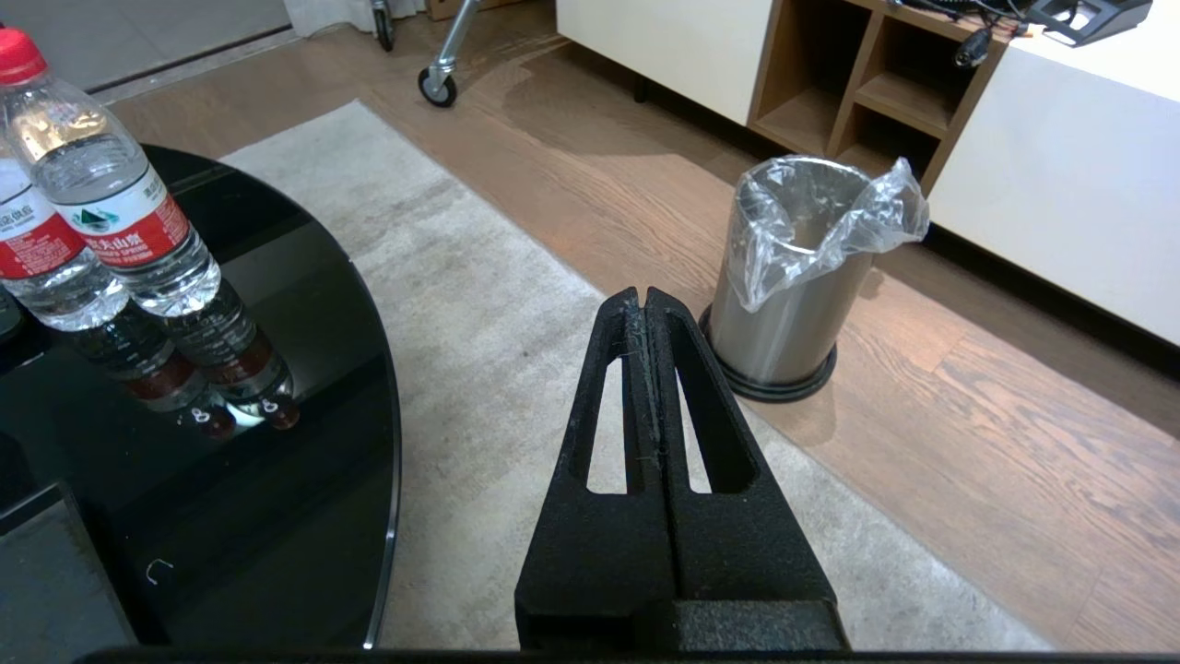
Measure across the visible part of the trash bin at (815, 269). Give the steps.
Actual size ≈ 36.0 cm
Endpoints: (780, 402), (843, 165)
Size in pixels = √((843 − 780)² + (402 − 165)²) = 245 px
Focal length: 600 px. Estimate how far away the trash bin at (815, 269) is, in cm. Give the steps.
Distance from the camera = focal length × actual size / size in pixels = 600 × 36.0 / 245 = 88.2 cm
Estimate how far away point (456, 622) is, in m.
0.758
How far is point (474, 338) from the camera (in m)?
1.038
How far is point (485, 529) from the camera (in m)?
0.826
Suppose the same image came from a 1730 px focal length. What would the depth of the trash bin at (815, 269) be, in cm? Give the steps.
Distance from the camera = focal length × actual size / size in pixels = 1730 × 36.0 / 245 = 254.2 cm
